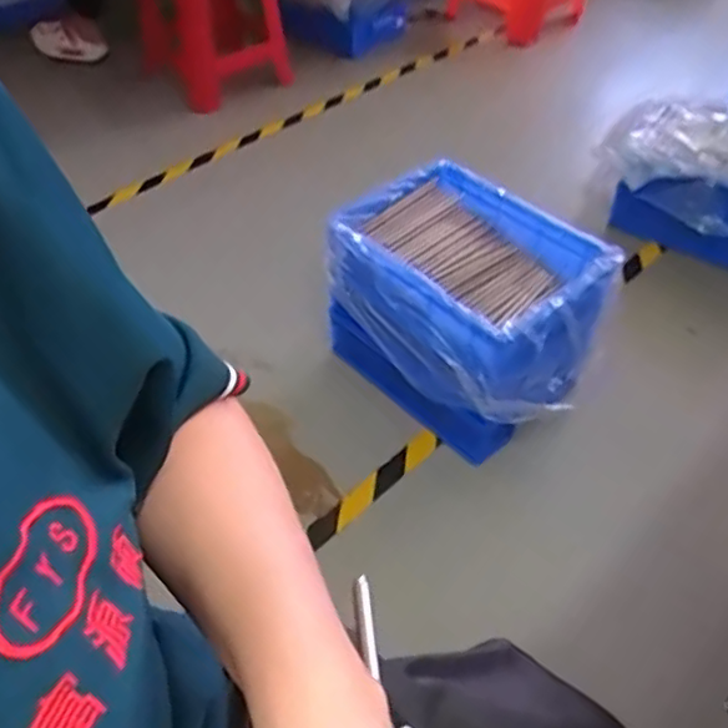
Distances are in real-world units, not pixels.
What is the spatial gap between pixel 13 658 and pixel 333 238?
1034 mm

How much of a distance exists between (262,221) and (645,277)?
4.032ft

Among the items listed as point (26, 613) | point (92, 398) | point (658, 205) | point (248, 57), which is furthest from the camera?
point (248, 57)

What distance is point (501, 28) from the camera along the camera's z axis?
2015 millimetres

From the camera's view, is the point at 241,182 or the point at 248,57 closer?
the point at 248,57

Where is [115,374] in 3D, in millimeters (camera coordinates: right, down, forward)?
(-81, 3, 238)

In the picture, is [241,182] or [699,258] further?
[241,182]

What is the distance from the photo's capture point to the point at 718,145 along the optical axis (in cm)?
144.2

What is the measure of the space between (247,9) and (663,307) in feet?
4.062

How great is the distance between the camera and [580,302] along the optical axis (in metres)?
1.118

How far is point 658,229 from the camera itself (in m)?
1.581

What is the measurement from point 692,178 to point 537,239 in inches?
16.99

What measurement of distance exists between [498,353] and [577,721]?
25.23 inches

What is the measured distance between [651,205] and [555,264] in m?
0.465

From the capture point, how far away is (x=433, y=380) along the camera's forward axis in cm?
113.4

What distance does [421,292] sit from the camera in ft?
3.680

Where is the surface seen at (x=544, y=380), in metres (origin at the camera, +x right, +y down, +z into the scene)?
(0.284, 0.027, 1.150)

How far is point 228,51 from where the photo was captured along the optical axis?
1857 mm

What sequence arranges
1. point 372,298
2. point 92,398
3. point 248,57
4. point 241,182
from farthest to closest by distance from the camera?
point 241,182 → point 248,57 → point 372,298 → point 92,398

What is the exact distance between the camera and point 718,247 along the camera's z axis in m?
1.528

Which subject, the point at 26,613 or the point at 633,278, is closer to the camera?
the point at 26,613

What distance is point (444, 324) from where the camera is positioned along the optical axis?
1.110 metres

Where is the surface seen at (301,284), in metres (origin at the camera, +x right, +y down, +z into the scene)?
(-0.202, -0.254, 2.339)
